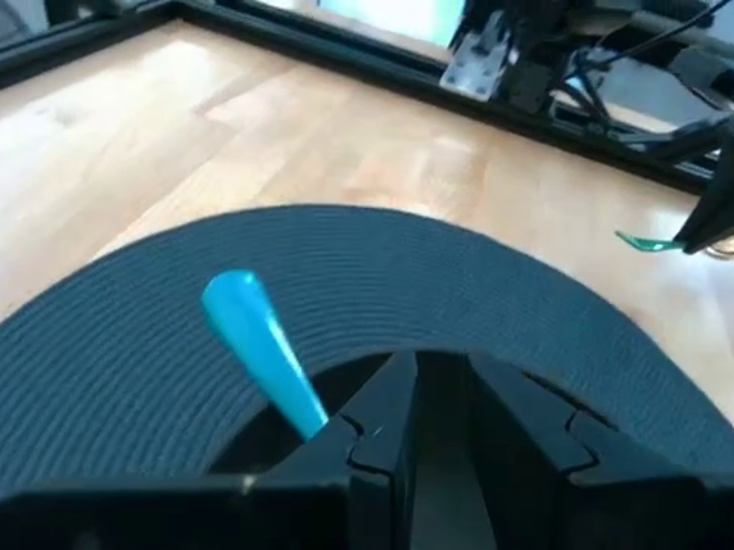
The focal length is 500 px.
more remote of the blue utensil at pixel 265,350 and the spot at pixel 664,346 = spot at pixel 664,346
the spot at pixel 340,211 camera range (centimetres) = 33
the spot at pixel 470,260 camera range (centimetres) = 32
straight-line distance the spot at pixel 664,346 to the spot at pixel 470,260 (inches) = 5
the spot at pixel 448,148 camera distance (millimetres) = 426
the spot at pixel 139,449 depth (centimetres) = 20
